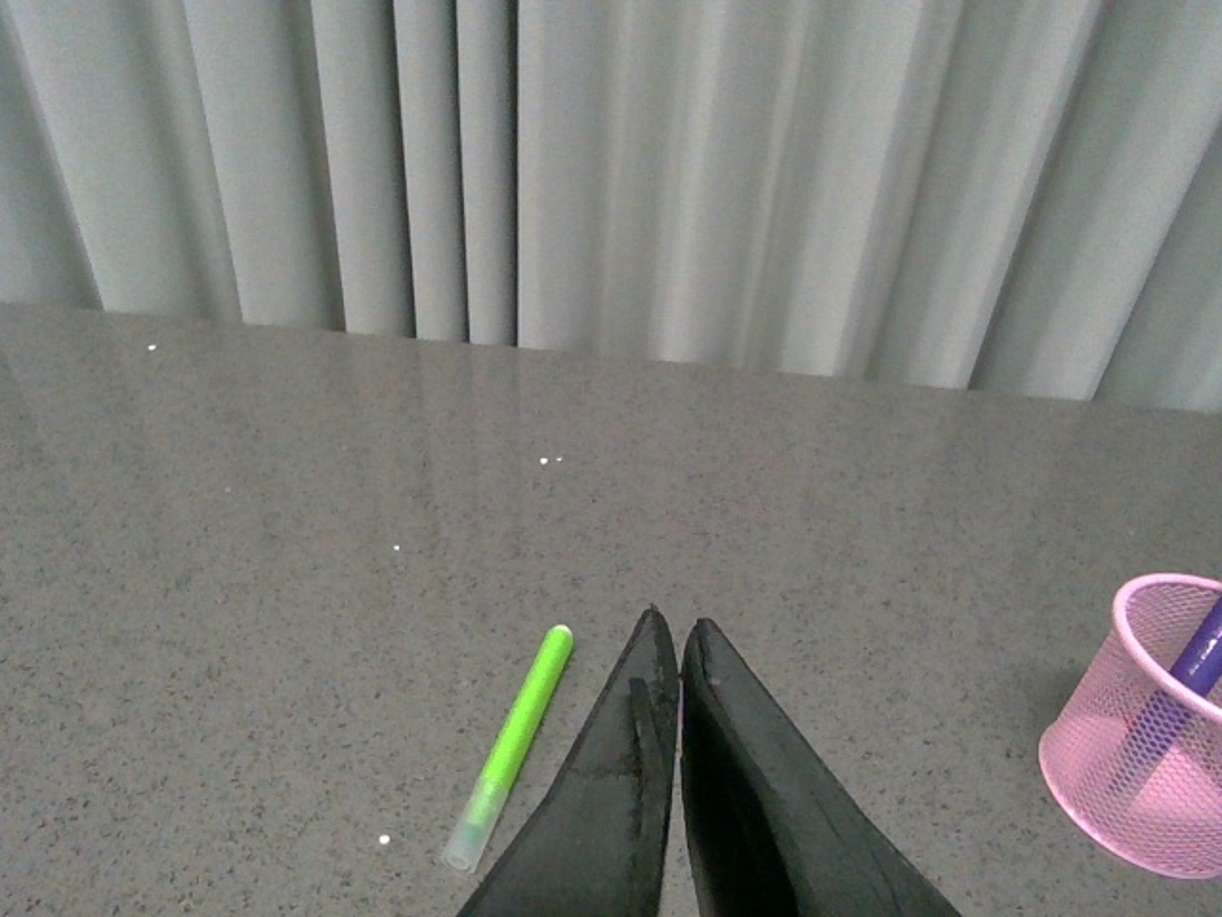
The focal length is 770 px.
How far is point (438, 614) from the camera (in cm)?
42.6
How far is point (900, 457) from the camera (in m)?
0.59
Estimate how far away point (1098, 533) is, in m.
0.52
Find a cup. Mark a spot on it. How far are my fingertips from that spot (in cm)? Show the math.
Where the fingertips would meet: at (677, 630), depth ~ 10.2 cm
Cup: at (1146, 755), depth ~ 30.5 cm
Ahead = object depth - fingertip depth = 30.5 - 10.2 = 20.3 cm
Right of the fingertips ~ 20.8 cm
Down from the fingertips ~ 9.4 cm
Distance = sqrt(ahead**2 + right**2 + down**2) = sqrt(20.3**2 + 20.8**2 + 9.4**2) = 30.5 cm
